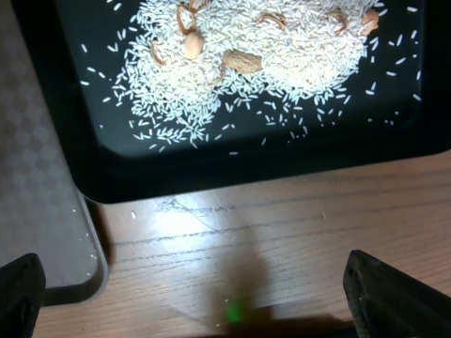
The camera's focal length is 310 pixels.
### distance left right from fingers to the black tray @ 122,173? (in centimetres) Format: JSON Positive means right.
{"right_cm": -5.7}

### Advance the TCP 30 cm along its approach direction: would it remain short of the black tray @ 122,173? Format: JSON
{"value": false}

